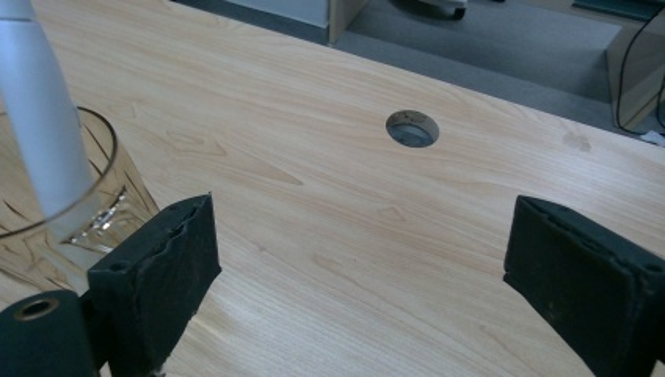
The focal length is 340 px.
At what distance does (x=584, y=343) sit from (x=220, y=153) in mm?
269

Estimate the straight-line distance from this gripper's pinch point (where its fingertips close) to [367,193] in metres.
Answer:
0.158

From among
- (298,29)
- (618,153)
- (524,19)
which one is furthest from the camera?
(524,19)

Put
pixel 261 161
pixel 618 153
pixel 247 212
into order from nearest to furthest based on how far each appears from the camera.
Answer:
pixel 247 212, pixel 261 161, pixel 618 153

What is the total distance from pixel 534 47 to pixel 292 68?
1534mm

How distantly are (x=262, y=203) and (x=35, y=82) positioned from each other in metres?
0.148

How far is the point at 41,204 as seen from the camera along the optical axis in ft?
0.552

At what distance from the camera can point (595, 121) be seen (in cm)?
120.4

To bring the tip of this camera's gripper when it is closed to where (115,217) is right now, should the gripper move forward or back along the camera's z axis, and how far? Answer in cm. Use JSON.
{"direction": "forward", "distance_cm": 4.1}

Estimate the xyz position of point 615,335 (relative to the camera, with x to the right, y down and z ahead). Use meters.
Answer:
(0.052, 0.026, 0.061)

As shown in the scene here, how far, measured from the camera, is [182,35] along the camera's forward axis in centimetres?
39.0

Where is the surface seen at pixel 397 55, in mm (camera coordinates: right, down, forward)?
(270, -541, 1377)

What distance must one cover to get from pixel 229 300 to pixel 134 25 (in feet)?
1.183

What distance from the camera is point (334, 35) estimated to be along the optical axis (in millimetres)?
1417

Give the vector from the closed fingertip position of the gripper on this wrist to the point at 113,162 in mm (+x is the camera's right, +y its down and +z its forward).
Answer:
(-105, -20, 38)

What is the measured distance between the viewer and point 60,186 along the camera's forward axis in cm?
16.3

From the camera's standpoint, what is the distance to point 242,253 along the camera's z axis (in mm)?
234

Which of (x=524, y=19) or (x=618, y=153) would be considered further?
(x=524, y=19)

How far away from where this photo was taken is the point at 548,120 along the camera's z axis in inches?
13.19

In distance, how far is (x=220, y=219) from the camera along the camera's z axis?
0.249 metres

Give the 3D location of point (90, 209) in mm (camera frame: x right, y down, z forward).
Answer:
(-103, 9, 144)

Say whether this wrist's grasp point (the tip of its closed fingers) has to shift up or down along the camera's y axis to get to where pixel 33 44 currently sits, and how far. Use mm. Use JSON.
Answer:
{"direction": "up", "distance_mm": 69}

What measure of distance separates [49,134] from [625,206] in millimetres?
391

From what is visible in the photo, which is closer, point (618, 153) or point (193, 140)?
point (193, 140)

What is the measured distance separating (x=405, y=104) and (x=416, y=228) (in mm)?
140

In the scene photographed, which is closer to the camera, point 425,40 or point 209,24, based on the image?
point 209,24

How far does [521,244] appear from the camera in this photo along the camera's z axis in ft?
0.275
